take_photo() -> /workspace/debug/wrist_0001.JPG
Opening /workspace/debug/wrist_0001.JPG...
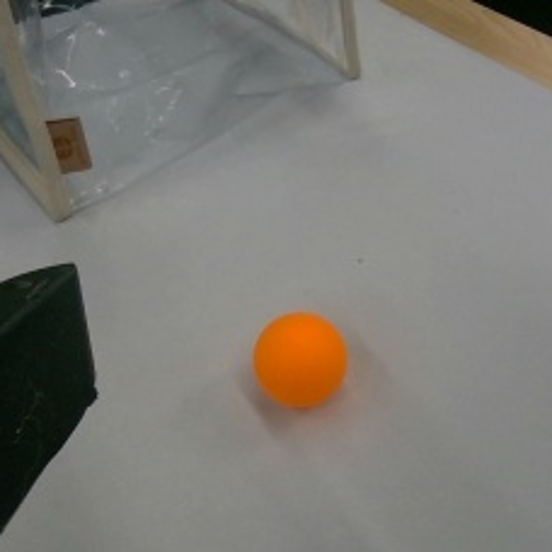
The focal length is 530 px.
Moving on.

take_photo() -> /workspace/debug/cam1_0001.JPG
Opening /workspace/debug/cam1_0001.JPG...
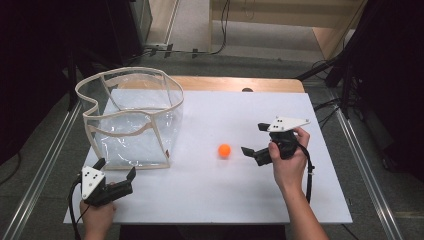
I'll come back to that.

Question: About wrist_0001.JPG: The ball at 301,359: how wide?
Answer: about 3.9 cm

